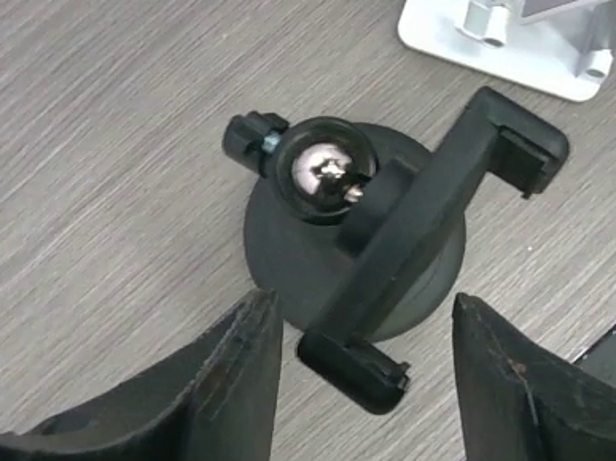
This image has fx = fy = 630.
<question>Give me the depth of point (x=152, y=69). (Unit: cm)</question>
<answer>approximately 34.6 cm</answer>
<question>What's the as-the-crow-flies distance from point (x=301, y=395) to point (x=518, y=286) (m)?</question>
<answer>approximately 0.123 m</answer>
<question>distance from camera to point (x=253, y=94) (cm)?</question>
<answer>approximately 33.7 cm</answer>
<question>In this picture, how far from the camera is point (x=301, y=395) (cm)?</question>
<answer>approximately 31.8 cm</answer>
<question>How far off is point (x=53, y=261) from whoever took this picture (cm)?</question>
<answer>approximately 34.1 cm</answer>
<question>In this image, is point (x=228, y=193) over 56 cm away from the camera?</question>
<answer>no</answer>
